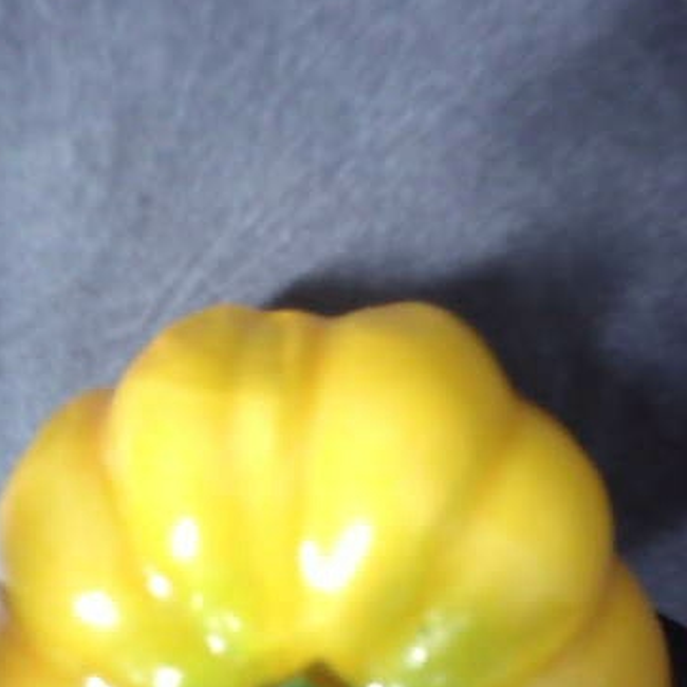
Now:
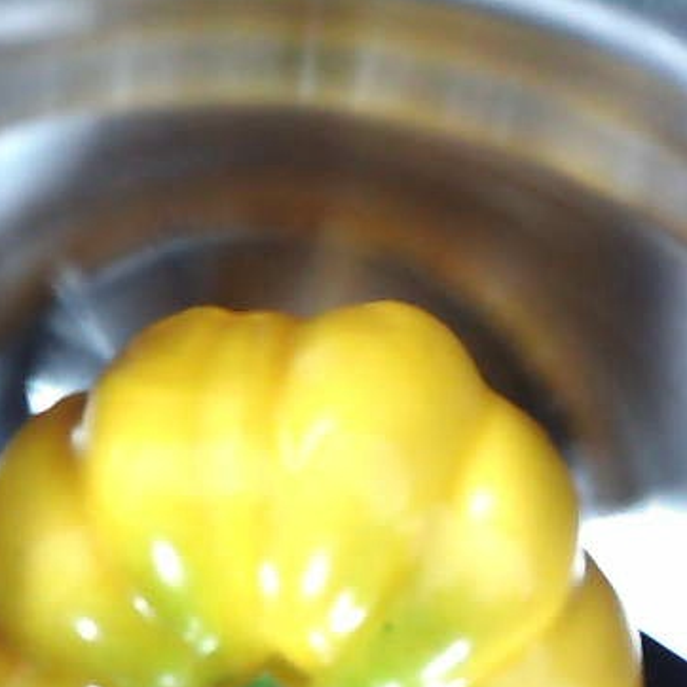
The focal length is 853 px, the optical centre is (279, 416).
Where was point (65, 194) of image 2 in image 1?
out of view
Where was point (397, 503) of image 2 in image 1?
moved
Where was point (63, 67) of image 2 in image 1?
out of view
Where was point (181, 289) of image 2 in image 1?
out of view
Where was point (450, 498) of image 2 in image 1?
moved
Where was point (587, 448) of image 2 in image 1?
out of view
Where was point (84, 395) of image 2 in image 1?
moved
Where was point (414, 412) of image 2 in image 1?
moved
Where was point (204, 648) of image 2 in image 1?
moved
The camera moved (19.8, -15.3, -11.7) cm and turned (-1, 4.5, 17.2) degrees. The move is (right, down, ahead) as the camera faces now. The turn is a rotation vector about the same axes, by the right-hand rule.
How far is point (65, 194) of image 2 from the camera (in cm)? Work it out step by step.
Same point in image 1: out of view, so can't triangulate
Depth by eye ≈ 14.0 cm
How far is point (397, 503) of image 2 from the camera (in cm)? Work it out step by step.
Same point in image 1: it moved, so can't triangulate
Depth by eye ≈ 8.3 cm
